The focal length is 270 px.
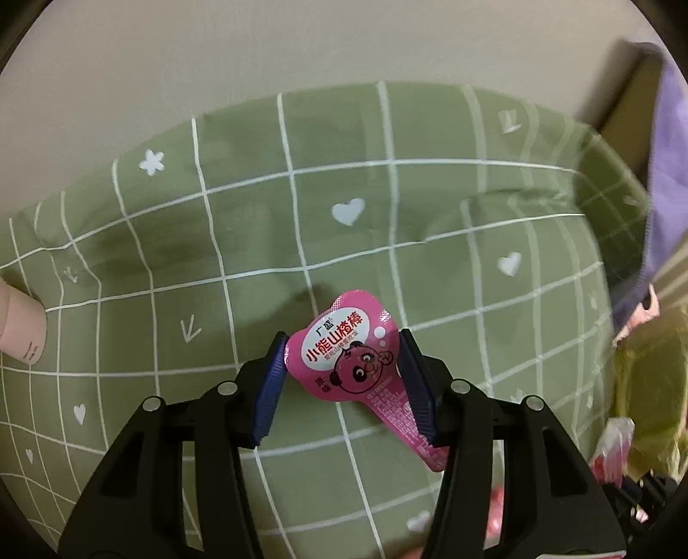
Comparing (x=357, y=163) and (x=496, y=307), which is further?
(x=496, y=307)

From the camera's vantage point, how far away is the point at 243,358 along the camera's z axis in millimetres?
128

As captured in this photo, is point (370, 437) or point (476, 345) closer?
point (370, 437)

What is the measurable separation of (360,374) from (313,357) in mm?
21

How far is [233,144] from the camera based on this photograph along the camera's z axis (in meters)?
0.11

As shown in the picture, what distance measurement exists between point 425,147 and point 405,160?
0.041 ft

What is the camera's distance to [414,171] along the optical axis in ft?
0.38

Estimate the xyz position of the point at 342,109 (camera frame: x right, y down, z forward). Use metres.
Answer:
(0.001, -0.076, 0.104)

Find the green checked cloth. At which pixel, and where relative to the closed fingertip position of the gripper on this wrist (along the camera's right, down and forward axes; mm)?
[241, 224], offset (-51, -61, -2)

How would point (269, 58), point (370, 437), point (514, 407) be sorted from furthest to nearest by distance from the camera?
point (370, 437) → point (269, 58) → point (514, 407)

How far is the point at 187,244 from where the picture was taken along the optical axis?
0.420 feet

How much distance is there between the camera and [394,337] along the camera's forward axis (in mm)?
112

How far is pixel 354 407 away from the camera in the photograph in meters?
0.13

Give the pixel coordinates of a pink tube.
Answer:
(19, 327)

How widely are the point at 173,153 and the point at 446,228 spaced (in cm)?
15.1

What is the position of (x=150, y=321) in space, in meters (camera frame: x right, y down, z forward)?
(-0.112, 0.027, 0.125)

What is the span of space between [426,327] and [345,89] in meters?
0.13

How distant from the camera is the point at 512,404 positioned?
6.7 cm

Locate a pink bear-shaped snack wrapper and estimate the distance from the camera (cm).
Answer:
(344, 361), 10.9 cm

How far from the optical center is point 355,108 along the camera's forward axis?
10.4cm
